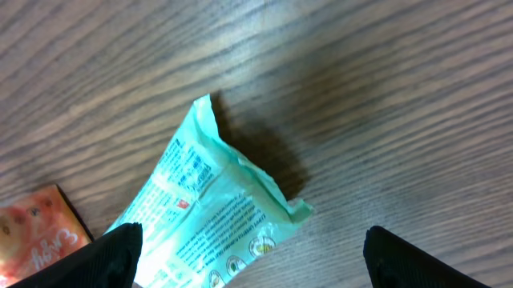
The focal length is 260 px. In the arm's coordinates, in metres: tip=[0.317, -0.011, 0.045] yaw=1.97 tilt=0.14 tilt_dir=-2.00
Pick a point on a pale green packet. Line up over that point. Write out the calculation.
Pale green packet: at (211, 209)
Spot straight below the gripper: (259, 201)
Offset right in the image ≈ -0.024 m
Offset up in the image ≈ -0.007 m
Image right, in the arm's axes = (cos(yaw), sin(yaw)) = (cos(1.97), sin(1.97)) = (-0.389, 0.921)
Image up, in the arm's axes = (-sin(yaw), cos(yaw)) = (-0.921, -0.389)
Move = offset right × image right + offset up × image up = -0.024 × (-0.389, 0.921) + (-0.007) × (-0.921, -0.389) = (0.016, -0.019) m
New position = tip + move = (0.317, -0.011) + (0.016, -0.019) = (0.333, -0.030) m
Distance to move = √(0.016² + (-0.019)²) = 0.025 m
Lined up before moving (within 0.02 m)? 0.025 ≥ 0.02, so no
